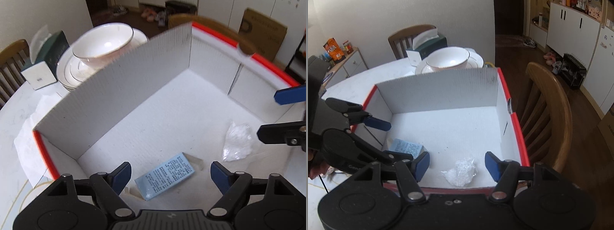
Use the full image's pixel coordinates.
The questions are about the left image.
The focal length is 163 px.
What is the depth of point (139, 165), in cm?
22.4
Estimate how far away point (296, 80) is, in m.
1.327
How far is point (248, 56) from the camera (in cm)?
20.1
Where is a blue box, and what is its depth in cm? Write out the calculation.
Pixel: (164, 177)
Edges: (157, 165), (170, 187)
Size in pixels = sqrt((170 - 157)^2 + (187 - 165)^2) = 26 px
Physical size: about 3.1 cm
Distance = focal length * physical size / size in pixels = 163 * 3.1 / 26 = 19.4 cm
